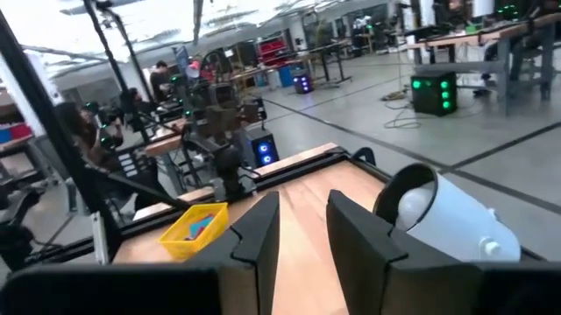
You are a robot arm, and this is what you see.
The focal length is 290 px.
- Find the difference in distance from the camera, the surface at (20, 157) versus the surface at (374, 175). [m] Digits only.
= 3.94
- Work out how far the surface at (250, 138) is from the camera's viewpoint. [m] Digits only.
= 2.76
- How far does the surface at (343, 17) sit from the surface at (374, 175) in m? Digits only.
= 5.78
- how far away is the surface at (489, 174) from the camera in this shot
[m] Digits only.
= 2.06
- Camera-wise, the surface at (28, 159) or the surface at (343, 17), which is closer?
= surface at (28, 159)
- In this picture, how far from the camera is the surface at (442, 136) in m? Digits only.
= 2.86
